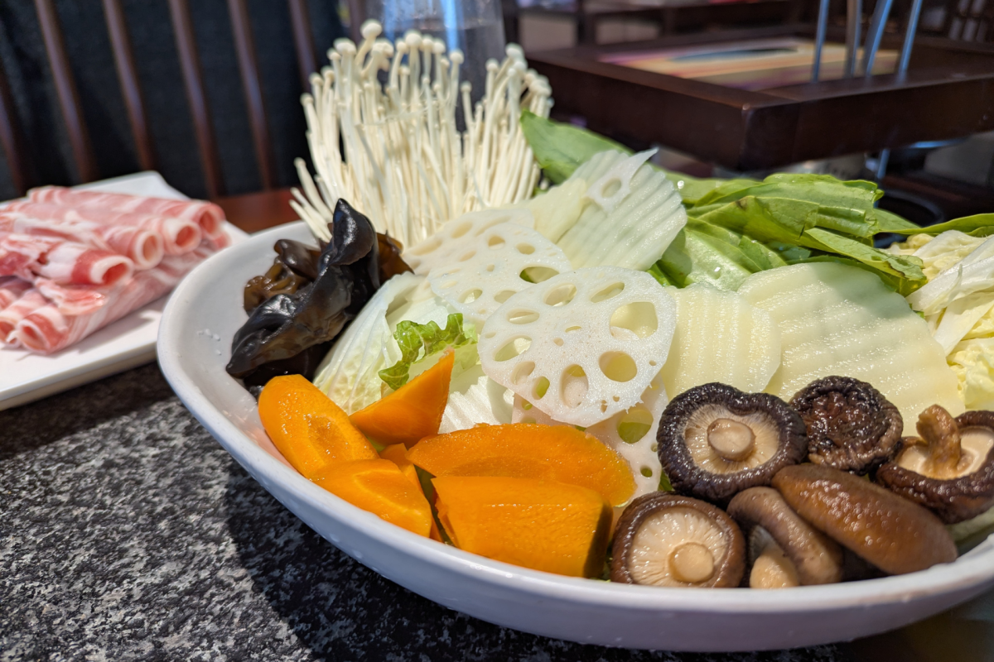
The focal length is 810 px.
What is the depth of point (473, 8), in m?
0.505
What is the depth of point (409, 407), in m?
0.266
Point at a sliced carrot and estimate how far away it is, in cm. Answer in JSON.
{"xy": [528, 457], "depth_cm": 25.4}
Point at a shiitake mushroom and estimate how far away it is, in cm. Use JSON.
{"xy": [866, 518], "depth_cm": 20.0}
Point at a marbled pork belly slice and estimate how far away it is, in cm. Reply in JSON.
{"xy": [114, 307], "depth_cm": 37.6}
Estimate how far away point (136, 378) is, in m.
0.366
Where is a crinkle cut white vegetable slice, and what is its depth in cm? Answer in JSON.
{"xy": [851, 335], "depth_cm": 27.8}
